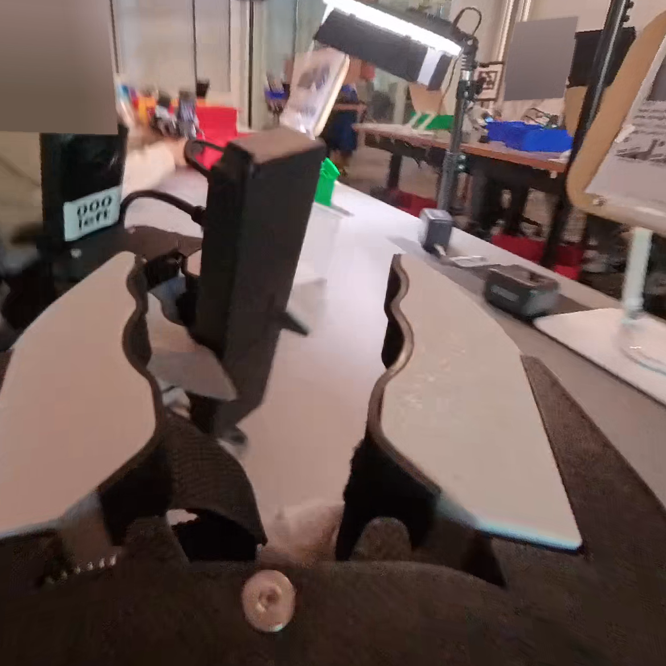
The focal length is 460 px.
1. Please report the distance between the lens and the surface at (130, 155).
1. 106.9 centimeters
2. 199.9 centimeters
1
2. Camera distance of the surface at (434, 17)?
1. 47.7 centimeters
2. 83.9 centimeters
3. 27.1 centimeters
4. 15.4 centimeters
2
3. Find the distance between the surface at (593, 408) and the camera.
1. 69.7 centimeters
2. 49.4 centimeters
2
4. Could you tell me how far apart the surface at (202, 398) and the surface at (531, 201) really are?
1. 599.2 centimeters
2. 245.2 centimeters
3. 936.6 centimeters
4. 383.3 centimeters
4
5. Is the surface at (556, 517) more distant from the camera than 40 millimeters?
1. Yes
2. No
1
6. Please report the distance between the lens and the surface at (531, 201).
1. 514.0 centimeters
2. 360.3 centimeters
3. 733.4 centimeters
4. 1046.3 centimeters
2
